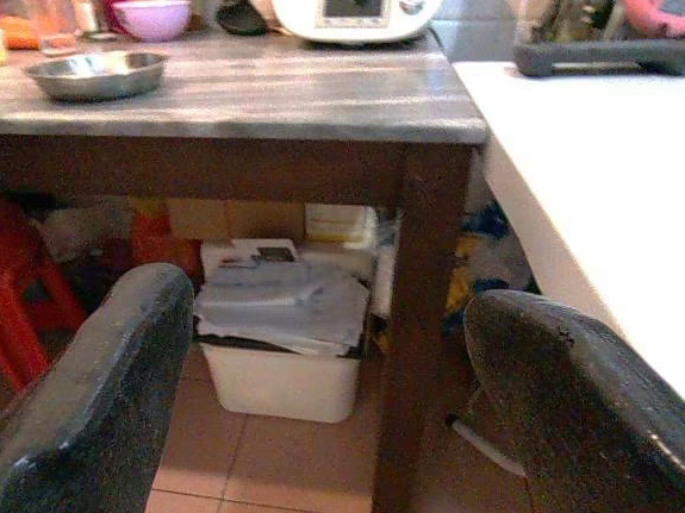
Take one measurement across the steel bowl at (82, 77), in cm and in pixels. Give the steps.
Physical size ≈ 12.7 cm
Edges: (37, 83), (163, 69)
Size in pixels = √((163 - 37)² + (83 - 69)²) = 127 px
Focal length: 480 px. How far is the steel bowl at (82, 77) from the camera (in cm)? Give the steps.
Distance = focal length · physical size / size in pixels = 480 · 12.7 / 127 = 48.0 cm
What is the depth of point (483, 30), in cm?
96.8
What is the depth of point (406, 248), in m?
0.497
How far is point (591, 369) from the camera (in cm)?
6.7
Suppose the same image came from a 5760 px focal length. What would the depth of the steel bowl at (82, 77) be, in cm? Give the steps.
Distance = focal length · physical size / size in pixels = 5760 · 12.7 / 127 = 576.0 cm
